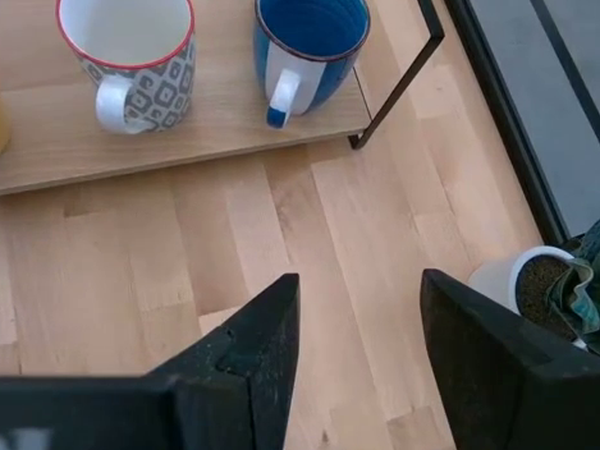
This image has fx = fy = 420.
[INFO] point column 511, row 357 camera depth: 2.4 inches
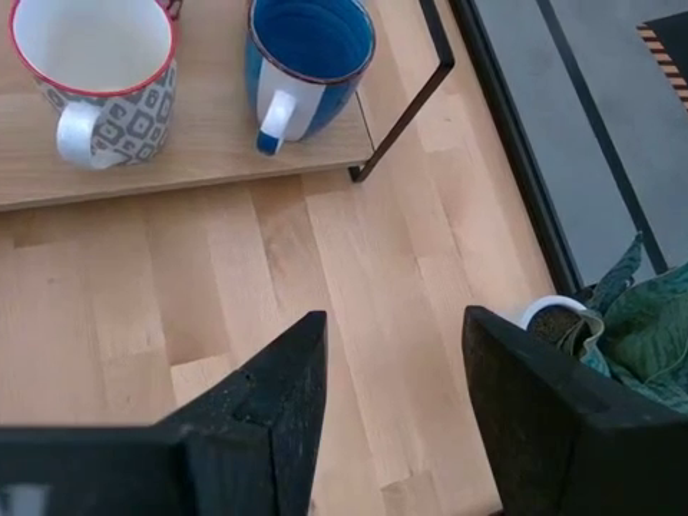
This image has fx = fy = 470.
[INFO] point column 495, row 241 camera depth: 18.5 inches
